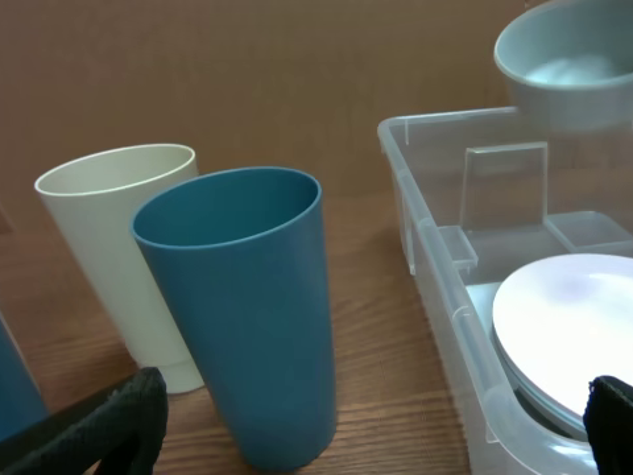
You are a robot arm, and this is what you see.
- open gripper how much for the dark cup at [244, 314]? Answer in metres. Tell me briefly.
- 0.074m wide.
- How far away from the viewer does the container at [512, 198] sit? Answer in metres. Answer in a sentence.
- That's 0.485m.
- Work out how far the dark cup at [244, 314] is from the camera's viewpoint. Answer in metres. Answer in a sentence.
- Its depth is about 0.190m.
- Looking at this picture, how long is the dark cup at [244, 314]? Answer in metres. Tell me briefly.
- Around 0.174m, longest side.
